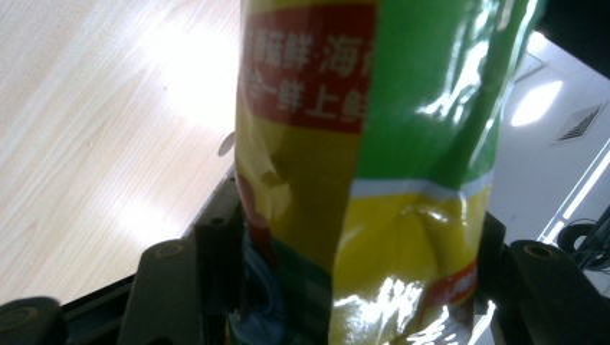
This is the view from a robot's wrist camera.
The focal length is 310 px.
I need to know which is nearer the camera, the surface at (550, 153) or the surface at (197, 233). -> Should be the surface at (197, 233).
Of the surface at (261, 328) and the surface at (19, 258), which one is farther from the camera? -> The surface at (19, 258) lies farther out.
The surface at (49, 314): more than 2.6cm from the lens or not? -> yes
